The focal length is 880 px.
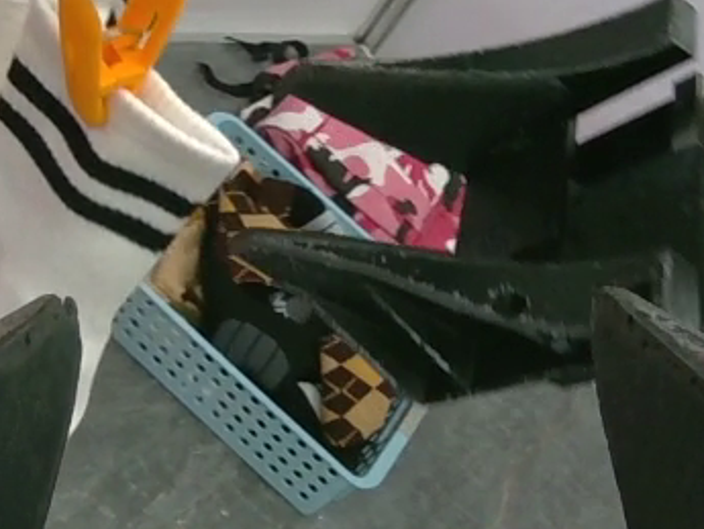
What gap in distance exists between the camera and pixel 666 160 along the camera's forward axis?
242 mm

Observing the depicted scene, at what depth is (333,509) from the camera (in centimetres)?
70.4

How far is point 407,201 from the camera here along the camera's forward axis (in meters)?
0.900

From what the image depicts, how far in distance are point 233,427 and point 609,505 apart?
1.330 feet

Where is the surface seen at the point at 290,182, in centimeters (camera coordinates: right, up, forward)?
(-5.4, 7.3, 78.0)

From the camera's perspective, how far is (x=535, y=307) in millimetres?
225

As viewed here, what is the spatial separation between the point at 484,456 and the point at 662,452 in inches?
28.45

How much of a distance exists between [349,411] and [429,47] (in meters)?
0.604

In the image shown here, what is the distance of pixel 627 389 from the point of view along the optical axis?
0.131m

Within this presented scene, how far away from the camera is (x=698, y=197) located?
0.745 feet

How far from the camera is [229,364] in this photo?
2.052ft

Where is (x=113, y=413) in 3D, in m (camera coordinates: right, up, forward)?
(-0.175, -0.108, 0.653)

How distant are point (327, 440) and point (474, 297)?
0.439m

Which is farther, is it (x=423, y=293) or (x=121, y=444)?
(x=121, y=444)

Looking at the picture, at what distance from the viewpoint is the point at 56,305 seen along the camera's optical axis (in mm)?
137

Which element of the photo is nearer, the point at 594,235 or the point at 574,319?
the point at 574,319

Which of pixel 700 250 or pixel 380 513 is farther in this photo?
pixel 380 513

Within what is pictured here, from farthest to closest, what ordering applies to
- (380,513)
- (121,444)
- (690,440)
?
(380,513) → (121,444) → (690,440)

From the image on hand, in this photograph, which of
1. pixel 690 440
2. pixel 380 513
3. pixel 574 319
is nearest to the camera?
pixel 690 440

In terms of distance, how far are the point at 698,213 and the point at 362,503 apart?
0.542 meters

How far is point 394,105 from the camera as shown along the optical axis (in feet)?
0.908

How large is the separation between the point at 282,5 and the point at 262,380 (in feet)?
1.781

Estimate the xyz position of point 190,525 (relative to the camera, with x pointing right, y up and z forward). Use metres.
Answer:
(-0.114, -0.184, 0.637)
